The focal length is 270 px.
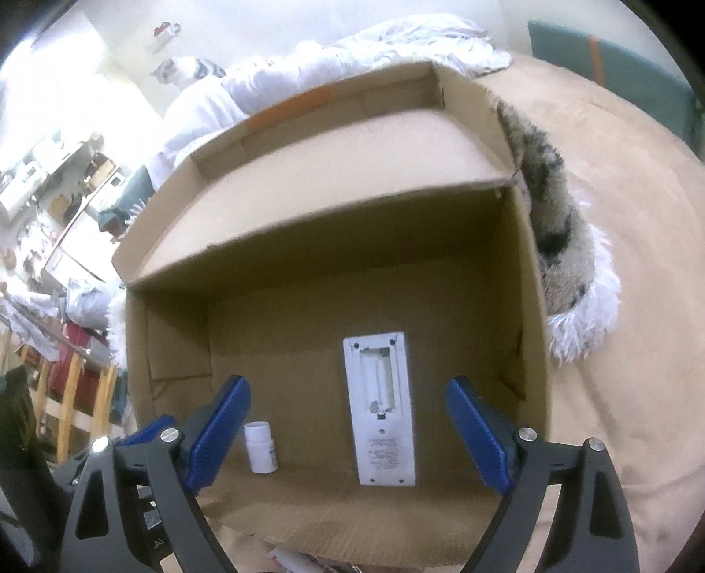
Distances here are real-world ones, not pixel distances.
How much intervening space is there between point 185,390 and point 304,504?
6.16 inches

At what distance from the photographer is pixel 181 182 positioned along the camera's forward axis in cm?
24.4

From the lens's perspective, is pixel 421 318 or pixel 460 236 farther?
pixel 421 318

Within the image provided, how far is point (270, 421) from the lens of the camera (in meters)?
0.229

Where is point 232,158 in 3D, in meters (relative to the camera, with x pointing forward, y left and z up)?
(0.256, 0.135, 0.166)

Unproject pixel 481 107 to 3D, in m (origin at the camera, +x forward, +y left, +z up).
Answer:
(0.104, -0.070, 0.105)

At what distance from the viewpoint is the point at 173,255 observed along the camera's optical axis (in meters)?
0.157

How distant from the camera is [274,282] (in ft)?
0.739

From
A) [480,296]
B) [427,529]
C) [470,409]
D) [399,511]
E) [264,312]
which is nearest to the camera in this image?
[470,409]

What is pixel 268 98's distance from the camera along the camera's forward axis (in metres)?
0.586

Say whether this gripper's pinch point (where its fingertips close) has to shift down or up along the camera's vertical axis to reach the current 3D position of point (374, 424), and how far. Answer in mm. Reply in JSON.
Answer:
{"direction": "down", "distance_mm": 49}

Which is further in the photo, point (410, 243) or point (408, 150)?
point (410, 243)

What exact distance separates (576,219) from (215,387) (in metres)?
0.406

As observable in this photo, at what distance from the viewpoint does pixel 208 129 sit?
1.403 feet

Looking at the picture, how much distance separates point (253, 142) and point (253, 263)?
17.4cm

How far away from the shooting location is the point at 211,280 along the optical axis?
0.631 ft

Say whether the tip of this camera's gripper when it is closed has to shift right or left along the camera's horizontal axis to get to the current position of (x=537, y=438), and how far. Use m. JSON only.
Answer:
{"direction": "right", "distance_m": 0.058}

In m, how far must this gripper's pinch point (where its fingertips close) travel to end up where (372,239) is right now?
0.076

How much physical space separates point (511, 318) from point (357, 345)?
107 mm

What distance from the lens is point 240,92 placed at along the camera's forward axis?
0.559 m

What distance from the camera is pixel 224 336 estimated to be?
25.8cm

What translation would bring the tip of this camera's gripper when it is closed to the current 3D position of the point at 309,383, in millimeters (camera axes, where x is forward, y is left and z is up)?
(92, 36, -30)

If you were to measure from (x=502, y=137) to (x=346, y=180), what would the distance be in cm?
8.1

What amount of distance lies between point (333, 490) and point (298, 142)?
1.028ft

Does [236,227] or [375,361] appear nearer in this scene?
[236,227]

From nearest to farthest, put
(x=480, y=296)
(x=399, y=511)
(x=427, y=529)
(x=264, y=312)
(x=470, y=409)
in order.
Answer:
(x=470, y=409) → (x=427, y=529) → (x=399, y=511) → (x=480, y=296) → (x=264, y=312)

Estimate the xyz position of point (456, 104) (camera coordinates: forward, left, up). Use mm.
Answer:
(147, -77, 146)
